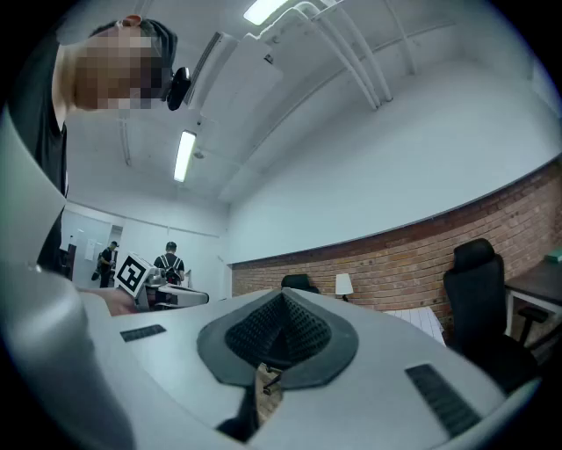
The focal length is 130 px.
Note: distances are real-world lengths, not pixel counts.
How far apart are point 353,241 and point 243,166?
2.328 m

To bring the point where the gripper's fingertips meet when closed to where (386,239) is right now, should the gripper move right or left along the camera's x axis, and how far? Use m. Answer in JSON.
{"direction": "right", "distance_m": 0.947}

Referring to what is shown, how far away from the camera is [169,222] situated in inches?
101.48

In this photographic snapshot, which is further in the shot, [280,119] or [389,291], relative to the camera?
[280,119]

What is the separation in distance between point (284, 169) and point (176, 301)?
222.5 centimetres

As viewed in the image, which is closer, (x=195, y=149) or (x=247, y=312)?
(x=247, y=312)

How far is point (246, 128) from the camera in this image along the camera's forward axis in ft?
6.081

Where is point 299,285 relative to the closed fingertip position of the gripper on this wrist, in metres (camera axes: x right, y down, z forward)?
(0.212, 0.671, 1.356)

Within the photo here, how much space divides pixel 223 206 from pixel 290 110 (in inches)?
117.90

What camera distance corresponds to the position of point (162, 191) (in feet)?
8.604

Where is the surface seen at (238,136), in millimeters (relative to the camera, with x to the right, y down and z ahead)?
(-741, -1494, 1976)

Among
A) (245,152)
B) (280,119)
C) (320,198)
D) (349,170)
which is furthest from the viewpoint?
(245,152)

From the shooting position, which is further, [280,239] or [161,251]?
[161,251]

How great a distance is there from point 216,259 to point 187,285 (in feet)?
3.001

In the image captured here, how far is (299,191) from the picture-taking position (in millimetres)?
1743

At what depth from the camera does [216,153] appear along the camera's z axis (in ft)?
7.353

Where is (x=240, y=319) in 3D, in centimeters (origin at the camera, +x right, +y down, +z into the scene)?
(-2.4, 5.6, 6.6)

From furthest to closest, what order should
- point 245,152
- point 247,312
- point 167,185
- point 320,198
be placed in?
point 167,185, point 245,152, point 320,198, point 247,312

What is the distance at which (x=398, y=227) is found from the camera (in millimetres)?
851

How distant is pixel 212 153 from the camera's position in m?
2.214

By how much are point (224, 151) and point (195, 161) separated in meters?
0.705

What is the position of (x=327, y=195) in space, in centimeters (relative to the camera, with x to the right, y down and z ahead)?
(51.5, -31.1, 140.3)

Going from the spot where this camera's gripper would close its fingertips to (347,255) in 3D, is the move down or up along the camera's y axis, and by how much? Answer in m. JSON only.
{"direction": "down", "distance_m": 0.270}

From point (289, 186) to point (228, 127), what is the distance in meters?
1.417

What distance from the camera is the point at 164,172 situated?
254.2 centimetres

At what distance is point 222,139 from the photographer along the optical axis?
1.990 meters

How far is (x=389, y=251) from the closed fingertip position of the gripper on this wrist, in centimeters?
129.0
